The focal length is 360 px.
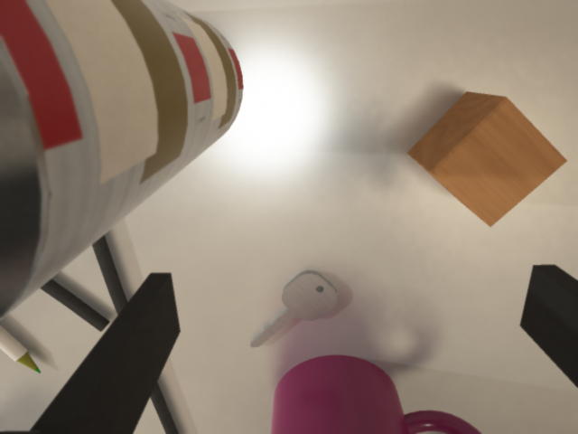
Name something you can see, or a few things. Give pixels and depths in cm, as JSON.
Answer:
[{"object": "key", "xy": [301, 302], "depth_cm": 18.9}, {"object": "can", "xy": [97, 121], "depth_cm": 4.3}, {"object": "cube", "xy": [487, 155], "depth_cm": 12.7}]

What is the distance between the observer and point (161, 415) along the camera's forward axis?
21.9 cm

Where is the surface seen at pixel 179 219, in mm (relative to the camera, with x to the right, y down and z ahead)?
(-53, 1, 177)

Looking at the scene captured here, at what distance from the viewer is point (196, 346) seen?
207 mm

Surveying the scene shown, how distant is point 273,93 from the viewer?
154mm

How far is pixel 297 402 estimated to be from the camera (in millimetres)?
185

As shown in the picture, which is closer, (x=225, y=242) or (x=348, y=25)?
(x=348, y=25)

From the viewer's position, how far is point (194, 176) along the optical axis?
16.9 cm

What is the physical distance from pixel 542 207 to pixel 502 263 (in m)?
0.032

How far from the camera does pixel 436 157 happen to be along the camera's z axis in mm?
134

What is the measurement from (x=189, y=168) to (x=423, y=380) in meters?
0.175

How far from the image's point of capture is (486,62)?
0.482ft

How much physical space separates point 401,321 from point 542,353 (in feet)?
0.267

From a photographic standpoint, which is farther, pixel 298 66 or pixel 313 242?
pixel 313 242

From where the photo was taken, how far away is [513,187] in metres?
0.131

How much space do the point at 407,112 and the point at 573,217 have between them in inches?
3.74

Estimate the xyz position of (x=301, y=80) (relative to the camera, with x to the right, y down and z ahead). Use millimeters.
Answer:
(5, -57, 152)

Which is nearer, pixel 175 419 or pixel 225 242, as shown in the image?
pixel 225 242
